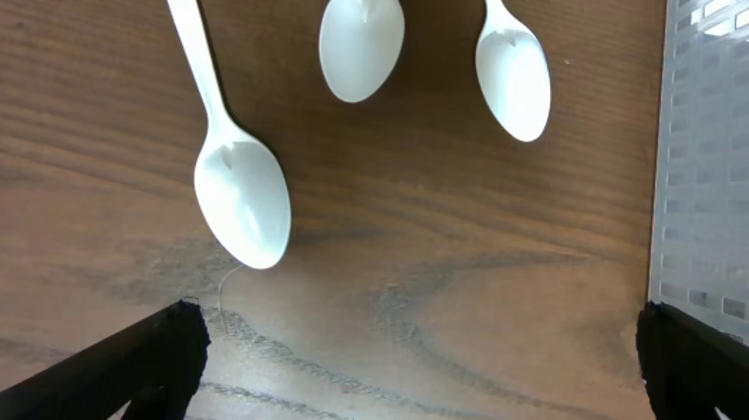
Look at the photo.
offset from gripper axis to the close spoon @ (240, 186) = left by 3 inches, down by 1 inch
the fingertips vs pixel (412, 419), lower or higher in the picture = higher
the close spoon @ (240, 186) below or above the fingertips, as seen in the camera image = above
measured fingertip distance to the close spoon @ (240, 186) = 5 inches
